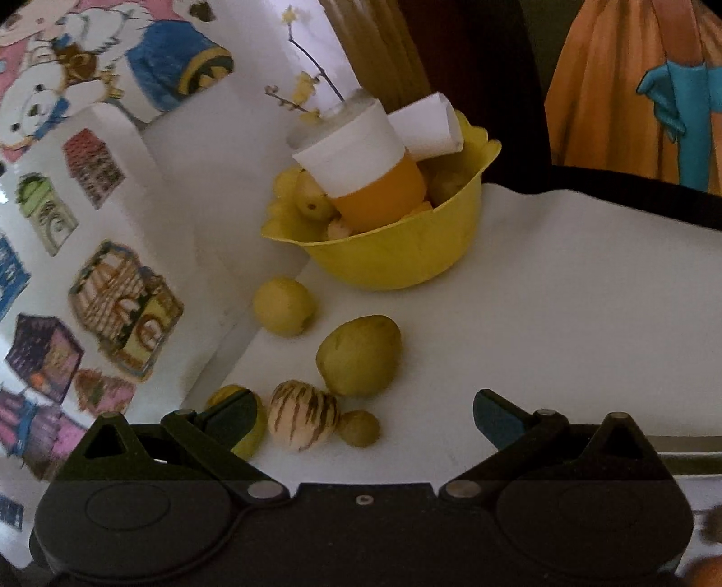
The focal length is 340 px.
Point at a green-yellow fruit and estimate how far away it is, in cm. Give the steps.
Location: (359, 355)
Endpoints: (322, 377), (401, 339)
Apparent size = √((401 − 322)² + (377 − 339)²) = 88 px
Physical size ≈ 6.2 cm
Distance from the camera = focal length × physical size ÷ apparent size = 340 × 6.2 ÷ 88 = 24.0 cm
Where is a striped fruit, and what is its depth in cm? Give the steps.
Location: (301, 421)
Endpoints: (269, 402), (334, 432)
Apparent size = √((334 − 269)² + (432 − 402)²) = 72 px
Physical size ≈ 4.8 cm
Distance from the camera = focal length × physical size ÷ apparent size = 340 × 4.8 ÷ 72 = 22.7 cm
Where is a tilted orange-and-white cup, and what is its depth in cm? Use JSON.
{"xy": [366, 172], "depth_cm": 23.7}
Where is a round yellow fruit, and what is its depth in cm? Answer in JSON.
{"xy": [283, 307], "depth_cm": 29.1}
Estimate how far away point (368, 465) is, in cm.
21.5
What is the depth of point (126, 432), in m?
0.064
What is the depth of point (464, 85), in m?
0.349
